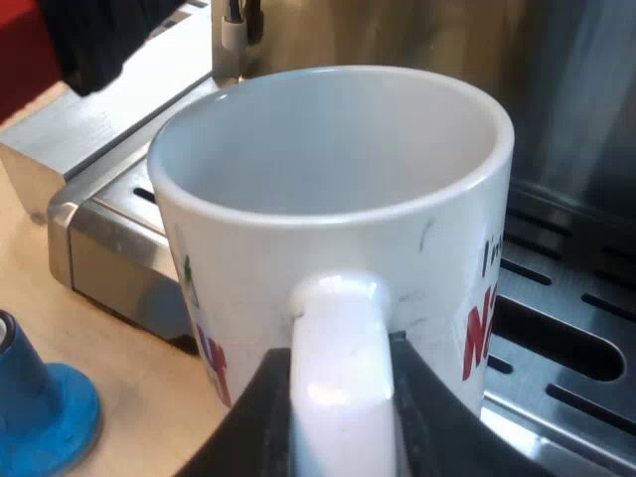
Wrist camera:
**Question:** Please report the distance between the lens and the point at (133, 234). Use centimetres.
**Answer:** 25.9

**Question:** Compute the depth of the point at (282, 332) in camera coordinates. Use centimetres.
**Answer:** 12.8

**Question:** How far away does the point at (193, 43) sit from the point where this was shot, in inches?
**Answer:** 15.0

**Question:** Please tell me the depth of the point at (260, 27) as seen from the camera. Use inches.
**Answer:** 11.4

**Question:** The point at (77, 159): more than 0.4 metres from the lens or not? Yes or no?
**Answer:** No.

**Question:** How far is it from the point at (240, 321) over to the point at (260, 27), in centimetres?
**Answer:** 19.9

